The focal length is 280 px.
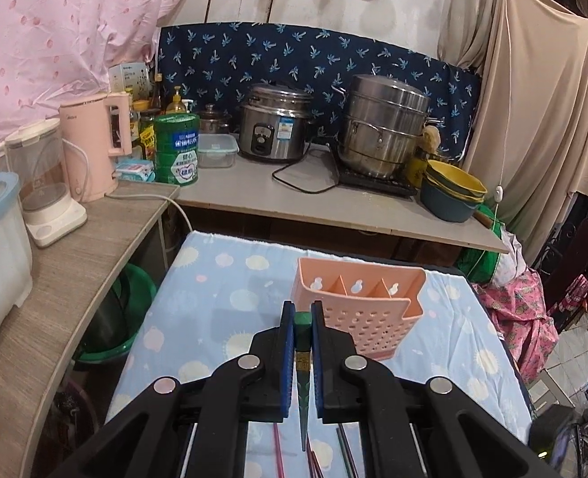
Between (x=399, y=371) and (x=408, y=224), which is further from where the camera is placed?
(x=408, y=224)

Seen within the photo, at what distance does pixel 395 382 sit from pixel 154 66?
4.559 ft

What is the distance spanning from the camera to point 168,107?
0.871 metres

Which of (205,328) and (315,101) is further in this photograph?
(315,101)

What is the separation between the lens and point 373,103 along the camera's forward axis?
28.51 inches

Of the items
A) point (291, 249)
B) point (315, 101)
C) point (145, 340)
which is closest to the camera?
point (145, 340)

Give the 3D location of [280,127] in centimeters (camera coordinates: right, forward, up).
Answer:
(-4.5, 83.5, 35.9)

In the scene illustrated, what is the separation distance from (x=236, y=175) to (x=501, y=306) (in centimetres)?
105.1

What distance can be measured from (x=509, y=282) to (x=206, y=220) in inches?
43.41

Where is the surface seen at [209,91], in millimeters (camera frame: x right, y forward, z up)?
(-375, 1039, 638)

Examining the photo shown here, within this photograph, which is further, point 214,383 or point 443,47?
point 443,47

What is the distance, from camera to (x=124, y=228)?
0.474m

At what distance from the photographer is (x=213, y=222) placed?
729 millimetres

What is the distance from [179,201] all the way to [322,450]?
61.4 cm

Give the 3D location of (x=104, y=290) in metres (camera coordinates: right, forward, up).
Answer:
(-0.297, 0.352, -0.081)

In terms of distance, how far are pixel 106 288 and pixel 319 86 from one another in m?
1.034

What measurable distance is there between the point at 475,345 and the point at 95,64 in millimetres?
1283

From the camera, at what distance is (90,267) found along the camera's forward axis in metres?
0.371

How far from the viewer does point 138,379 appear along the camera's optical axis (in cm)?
28.8

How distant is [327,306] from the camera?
11.95 inches

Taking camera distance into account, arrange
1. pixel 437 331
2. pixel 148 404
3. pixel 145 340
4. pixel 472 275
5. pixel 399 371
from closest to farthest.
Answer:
pixel 148 404 < pixel 145 340 < pixel 399 371 < pixel 437 331 < pixel 472 275

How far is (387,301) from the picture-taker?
0.985ft

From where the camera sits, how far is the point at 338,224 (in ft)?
2.245
